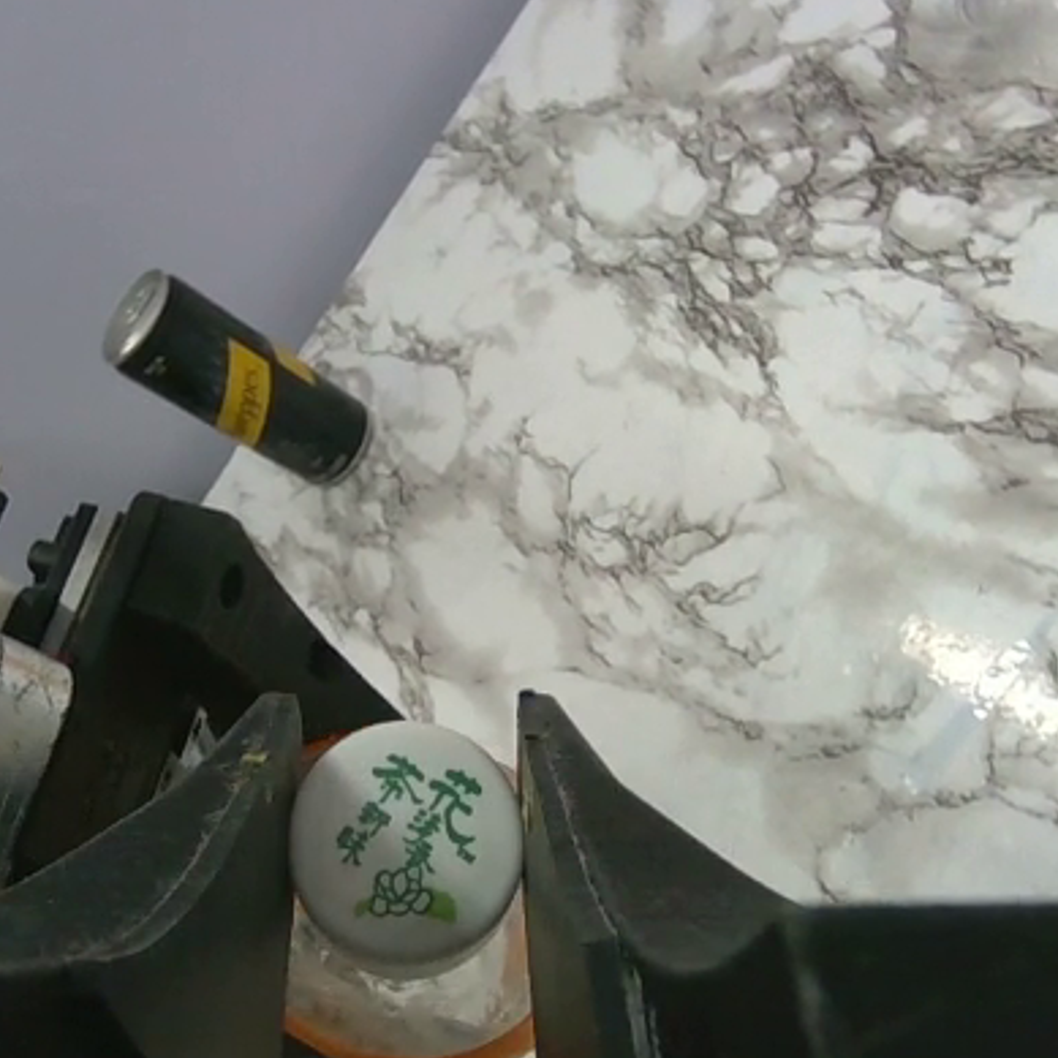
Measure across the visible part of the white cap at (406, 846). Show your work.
Real size ≈ 3.0 cm
Endpoints: (406, 722), (406, 975)
Size in the image = 975 − 722 = 253 px
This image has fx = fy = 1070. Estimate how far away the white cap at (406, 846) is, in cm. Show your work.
Distance from the camera = focal length × real size ÷ size in the image = 1070 × 3.0 ÷ 253 = 12.7 cm
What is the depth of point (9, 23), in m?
0.588
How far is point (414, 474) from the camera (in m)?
0.571
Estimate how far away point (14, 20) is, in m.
0.589
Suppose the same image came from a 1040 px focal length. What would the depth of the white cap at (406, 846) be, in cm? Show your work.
Distance from the camera = focal length × real size ÷ size in the image = 1040 × 3.0 ÷ 253 = 12.3 cm
